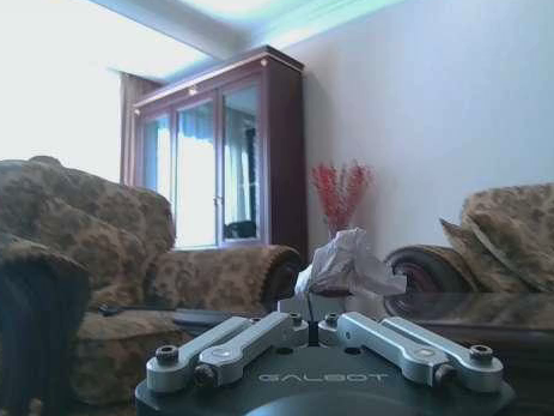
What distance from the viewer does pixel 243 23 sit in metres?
3.663

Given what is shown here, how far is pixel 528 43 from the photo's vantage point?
2.456 meters

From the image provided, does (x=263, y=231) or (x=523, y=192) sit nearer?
(x=523, y=192)

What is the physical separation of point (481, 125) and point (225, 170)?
1672mm

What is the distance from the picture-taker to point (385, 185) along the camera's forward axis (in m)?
2.923

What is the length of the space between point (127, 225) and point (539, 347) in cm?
164.1

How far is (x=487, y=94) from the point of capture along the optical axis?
2.572 metres

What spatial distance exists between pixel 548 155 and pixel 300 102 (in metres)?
1.646

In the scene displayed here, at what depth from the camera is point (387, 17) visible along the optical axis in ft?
9.954

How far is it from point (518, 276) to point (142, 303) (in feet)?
4.638

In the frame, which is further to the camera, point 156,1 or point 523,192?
point 156,1

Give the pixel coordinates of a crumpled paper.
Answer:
(348, 261)

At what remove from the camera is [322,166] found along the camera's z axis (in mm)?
2944

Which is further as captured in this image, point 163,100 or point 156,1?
point 163,100

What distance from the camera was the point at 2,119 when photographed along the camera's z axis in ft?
11.039

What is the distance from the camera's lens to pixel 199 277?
1.724 m

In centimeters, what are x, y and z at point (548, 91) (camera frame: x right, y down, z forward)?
(140.5, -60.2, 237.0)

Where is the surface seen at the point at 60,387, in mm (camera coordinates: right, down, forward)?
(-478, 397, 1043)
